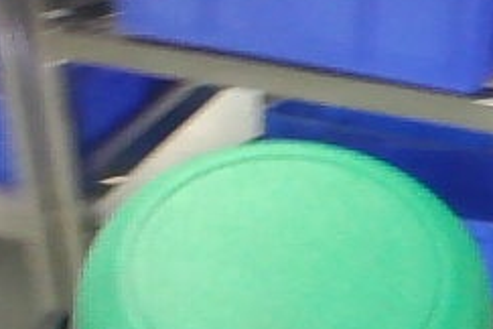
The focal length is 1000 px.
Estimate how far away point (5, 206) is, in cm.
143.7
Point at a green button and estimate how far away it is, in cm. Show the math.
Position in the image: (289, 305)
Edge pixels: (78, 313), (491, 313)
Size in the image = 491 - 78 = 413 px
Physical size: about 3.7 cm
Depth = focal length * physical size / size in the image = 1000 * 3.7 / 413 = 9.0 cm
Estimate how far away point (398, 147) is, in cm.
155.0
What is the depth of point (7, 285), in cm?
189.3
